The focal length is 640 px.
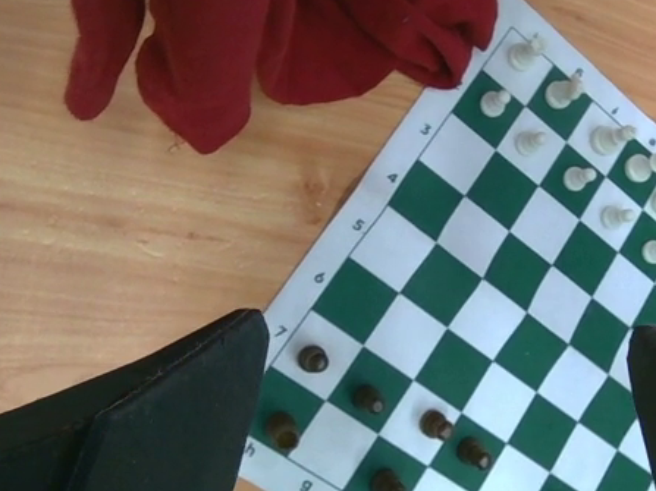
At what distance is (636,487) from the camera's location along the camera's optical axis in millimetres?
392

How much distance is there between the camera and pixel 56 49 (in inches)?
13.72

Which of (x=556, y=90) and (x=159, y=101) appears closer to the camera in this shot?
(x=159, y=101)

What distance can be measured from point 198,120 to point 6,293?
0.538ft

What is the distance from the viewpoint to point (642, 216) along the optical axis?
0.405 metres

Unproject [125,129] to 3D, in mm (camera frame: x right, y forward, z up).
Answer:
(-102, 352, 60)

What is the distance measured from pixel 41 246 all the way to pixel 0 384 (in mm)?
68

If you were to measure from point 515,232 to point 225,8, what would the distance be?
258 millimetres

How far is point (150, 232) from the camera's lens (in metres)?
0.351

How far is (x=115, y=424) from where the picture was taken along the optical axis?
0.091 metres

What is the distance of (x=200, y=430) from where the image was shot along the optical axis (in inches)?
4.67

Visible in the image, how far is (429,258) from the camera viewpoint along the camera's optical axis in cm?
37.5

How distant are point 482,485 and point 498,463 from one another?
16 mm

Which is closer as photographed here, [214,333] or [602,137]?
[214,333]

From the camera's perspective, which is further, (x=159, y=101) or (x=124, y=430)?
(x=159, y=101)

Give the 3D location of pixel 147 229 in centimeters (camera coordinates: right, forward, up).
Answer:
(-9.1, 35.1, 0.8)

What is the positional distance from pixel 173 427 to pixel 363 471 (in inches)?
10.86

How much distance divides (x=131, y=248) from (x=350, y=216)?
115 millimetres

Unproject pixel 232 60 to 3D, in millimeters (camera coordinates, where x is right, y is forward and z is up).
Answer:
(-28, 201, 56)

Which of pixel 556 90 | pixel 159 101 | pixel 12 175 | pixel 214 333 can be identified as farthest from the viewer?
pixel 556 90

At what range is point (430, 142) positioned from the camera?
14.99 inches

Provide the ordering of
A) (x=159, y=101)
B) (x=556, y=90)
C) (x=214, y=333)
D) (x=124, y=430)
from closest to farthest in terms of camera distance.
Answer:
(x=124, y=430), (x=214, y=333), (x=159, y=101), (x=556, y=90)

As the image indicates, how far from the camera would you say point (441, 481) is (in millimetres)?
369
